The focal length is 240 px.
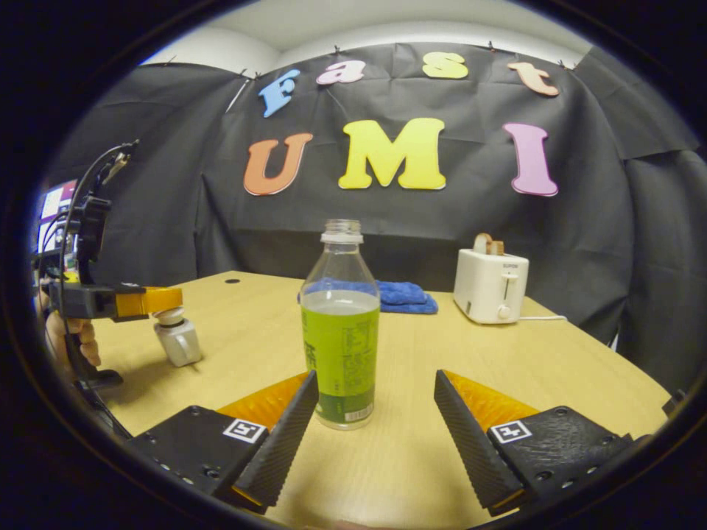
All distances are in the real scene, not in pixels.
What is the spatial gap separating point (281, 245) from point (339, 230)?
0.716m

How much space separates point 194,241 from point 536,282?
143.1cm

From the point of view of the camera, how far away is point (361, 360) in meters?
0.162

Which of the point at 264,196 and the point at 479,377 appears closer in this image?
the point at 479,377

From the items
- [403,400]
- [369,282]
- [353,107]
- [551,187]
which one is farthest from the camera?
[353,107]

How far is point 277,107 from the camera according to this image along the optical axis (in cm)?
88.4

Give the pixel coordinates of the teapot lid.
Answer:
(169, 315)

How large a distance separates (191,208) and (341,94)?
923 millimetres

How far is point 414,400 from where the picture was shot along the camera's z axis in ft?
0.687

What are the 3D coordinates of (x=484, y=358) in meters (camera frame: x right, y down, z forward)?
(0.193, 0.160, 0.288)

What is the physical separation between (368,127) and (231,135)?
2.598 feet

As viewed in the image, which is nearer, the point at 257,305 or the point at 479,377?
the point at 479,377

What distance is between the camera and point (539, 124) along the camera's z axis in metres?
0.471

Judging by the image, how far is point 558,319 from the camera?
1.280 ft

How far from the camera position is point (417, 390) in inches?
8.94

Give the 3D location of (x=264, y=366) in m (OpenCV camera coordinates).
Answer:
(-0.124, 0.153, 0.275)

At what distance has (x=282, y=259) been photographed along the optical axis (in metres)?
0.844

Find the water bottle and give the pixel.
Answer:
(340, 324)

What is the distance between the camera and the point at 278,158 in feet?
2.797
